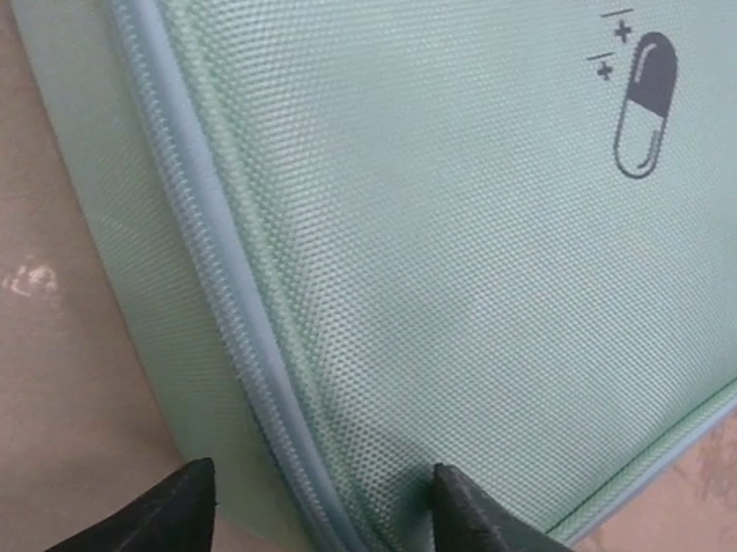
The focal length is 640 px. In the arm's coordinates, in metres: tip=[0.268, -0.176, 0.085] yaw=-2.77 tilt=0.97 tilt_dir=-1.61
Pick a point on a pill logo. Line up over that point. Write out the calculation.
Pill logo: at (654, 65)
Going straight down, the gripper lands at: (320, 476)
Gap right in the image ≈ 0.090 m
Gap up in the image ≈ 0.111 m
Image right, in the arm's axes = (cos(yaw), sin(yaw)) = (cos(-2.77), sin(-2.77)) = (-0.932, -0.363)
Image up, in the arm's axes = (-sin(yaw), cos(yaw)) = (0.363, -0.932)
Move = gap right · image right + gap up · image up = 0.090 · (-0.932, -0.363) + 0.111 · (0.363, -0.932) = (-0.044, -0.136) m
New position = tip + move = (0.268, -0.176) + (-0.044, -0.136) = (0.224, -0.312) m
Distance to move = √((-0.044)² + (-0.136)²) = 0.143 m
Lined up to begin with (within 0.02 m)? 0.143 ≥ 0.02, so no
